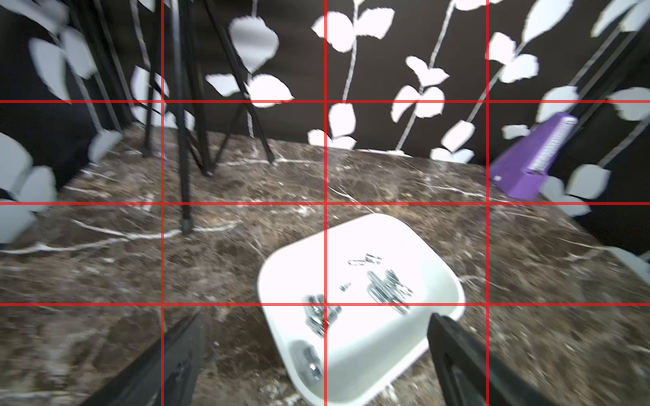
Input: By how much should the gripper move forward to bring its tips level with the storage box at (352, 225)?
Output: 22.6 cm
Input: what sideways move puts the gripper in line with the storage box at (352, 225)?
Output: right by 5.1 cm
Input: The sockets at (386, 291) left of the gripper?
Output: no
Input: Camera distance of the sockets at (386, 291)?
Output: 33.6 cm
